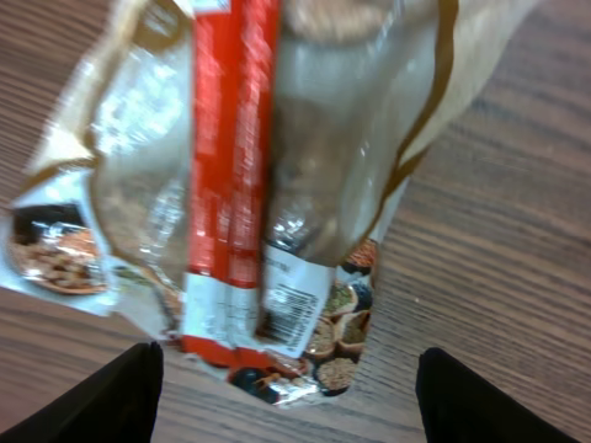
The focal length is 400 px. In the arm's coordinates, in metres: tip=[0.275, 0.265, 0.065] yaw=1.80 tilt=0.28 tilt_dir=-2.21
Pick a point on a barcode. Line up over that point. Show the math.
Barcode: at (291, 305)
Where the gripper would land: (314, 297)
Gap right in the image ≈ -0.008 m
Gap up in the image ≈ -0.003 m
Image right, in the arm's axes = (cos(yaw), sin(yaw)) = (cos(1.80), sin(1.80)) = (-0.227, 0.974)
Image up, in the arm's axes = (-sin(yaw), cos(yaw)) = (-0.974, -0.227)
Move = gap right * image right + gap up * image up = -0.008 * (-0.227, 0.974) + (-0.003) * (-0.974, -0.227) = (0.005, -0.007) m
New position = tip + move = (0.275, 0.265) + (0.005, -0.007) = (0.280, 0.258) m
Length of the move = sqrt(0.005^2 + (-0.007)^2) = 0.009 m
Lined up before moving (within 0.02 m)? 0.009 < 0.02, so yes
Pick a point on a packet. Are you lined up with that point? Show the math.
Packet: at (387, 60)
Where the gripper would land: (314, 297)
Gap right in the image ≈ 0.020 m
Gap up in the image ≈ 0.076 m
Image right, in the arm's axes = (cos(yaw), sin(yaw)) = (cos(1.80), sin(1.80)) = (-0.227, 0.974)
Image up, in the arm's axes = (-sin(yaw), cos(yaw)) = (-0.974, -0.227)
Move = gap right * image right + gap up * image up = 0.020 * (-0.227, 0.974) + 0.076 * (-0.974, -0.227) = (-0.079, 0.002) m
New position = tip + move = (0.275, 0.265) + (-0.079, 0.002) = (0.196, 0.267) m
Length of the move = sqrt((-0.079)^2 + 0.002^2) = 0.079 m
Lined up (within 0.02 m)? 0.079 >= 0.02, so no
